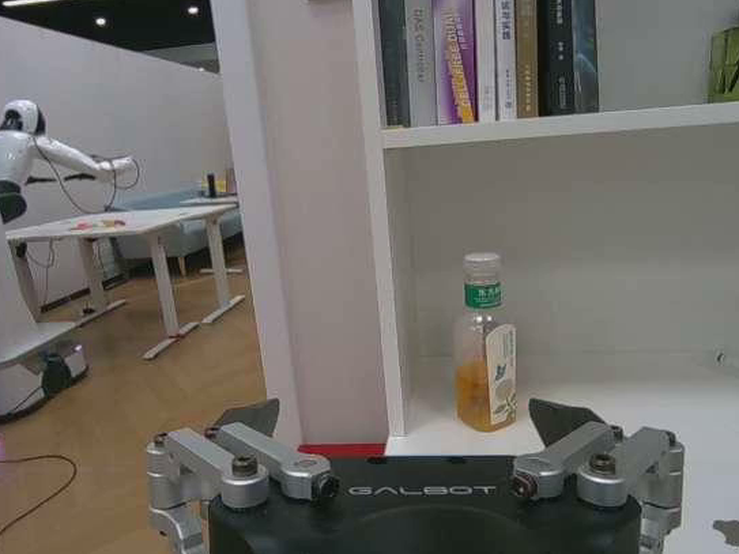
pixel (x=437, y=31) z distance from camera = 554 mm
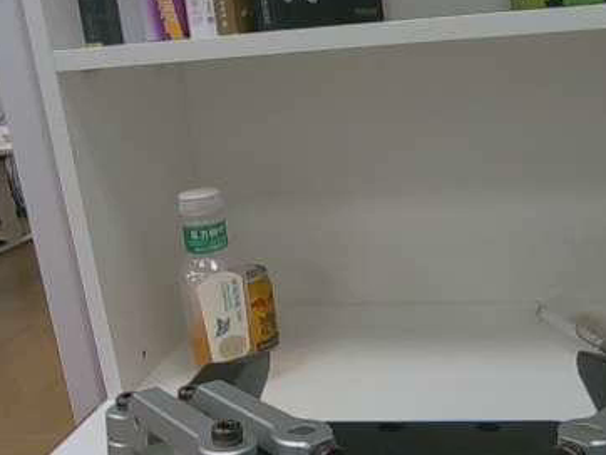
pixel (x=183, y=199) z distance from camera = 627 mm
